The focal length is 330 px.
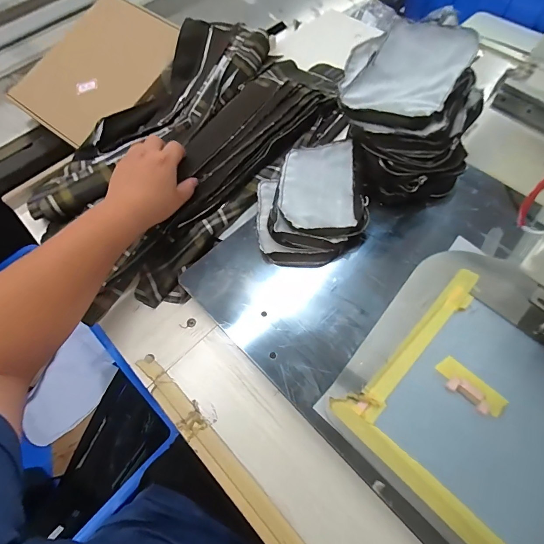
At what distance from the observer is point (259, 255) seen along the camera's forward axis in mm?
470

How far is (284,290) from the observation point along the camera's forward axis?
1.476ft

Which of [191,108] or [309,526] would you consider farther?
[191,108]

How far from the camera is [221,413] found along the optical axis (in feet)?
1.279

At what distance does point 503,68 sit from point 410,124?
43.9 centimetres

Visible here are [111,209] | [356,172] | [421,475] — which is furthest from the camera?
[356,172]

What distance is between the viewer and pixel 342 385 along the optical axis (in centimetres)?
37.8

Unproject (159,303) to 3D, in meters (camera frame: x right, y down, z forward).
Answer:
(-0.156, 0.043, 0.455)

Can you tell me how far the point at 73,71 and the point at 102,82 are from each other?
0.050 m

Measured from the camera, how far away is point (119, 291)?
0.467 m

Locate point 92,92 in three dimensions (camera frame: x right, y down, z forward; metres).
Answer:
(-0.369, -0.369, 0.673)

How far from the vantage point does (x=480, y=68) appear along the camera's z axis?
2.074 ft

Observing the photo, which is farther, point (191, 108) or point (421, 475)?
point (191, 108)

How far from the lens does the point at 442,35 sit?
0.380m

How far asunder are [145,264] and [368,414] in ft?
1.177

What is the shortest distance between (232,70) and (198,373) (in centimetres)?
51.1

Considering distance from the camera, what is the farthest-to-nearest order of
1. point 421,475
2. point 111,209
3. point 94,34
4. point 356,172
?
point 94,34 > point 356,172 > point 111,209 > point 421,475

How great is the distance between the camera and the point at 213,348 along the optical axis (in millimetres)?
423

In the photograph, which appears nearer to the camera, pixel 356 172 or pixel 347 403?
pixel 347 403

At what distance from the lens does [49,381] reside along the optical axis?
72.7 cm

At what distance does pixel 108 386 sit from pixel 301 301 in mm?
527

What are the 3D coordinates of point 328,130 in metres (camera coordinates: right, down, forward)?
(0.100, -0.252, 0.582)

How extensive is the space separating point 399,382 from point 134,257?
392mm
